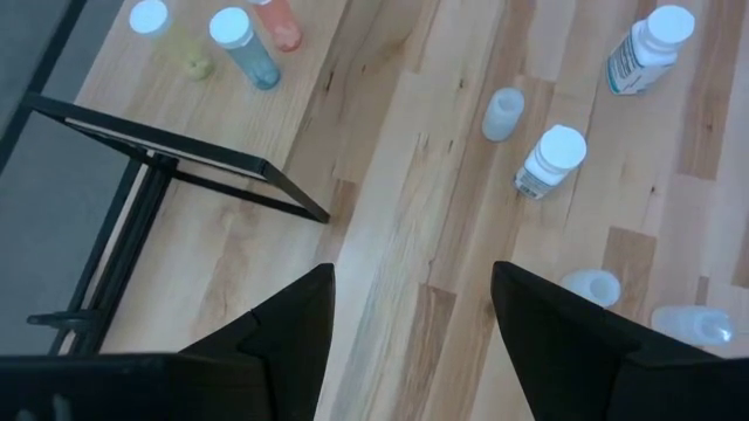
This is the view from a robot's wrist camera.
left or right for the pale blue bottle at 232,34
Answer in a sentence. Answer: To bring the tool in line with the pale blue bottle at 232,34, nudge it left.
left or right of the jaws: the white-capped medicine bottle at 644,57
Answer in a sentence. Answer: To bring the tool in line with the white-capped medicine bottle at 644,57, nudge it right.
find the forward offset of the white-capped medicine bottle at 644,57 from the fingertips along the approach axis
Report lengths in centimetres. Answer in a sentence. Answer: The along-axis distance from the fingertips to the white-capped medicine bottle at 644,57 works out to 29.8 centimetres.
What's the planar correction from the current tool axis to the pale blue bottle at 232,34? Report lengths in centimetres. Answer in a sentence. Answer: The in-plane displacement from the gripper axis to the pale blue bottle at 232,34 amounts to 10.5 centimetres to the left and 8.2 centimetres up.
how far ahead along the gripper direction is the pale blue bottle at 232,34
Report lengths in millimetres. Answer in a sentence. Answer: Along where the gripper points, the separation between its tips and the pale blue bottle at 232,34 is 171 millimetres.
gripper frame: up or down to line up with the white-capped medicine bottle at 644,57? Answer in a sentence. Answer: To aim directly at the white-capped medicine bottle at 644,57, the end effector must shift, in its own frame, up.
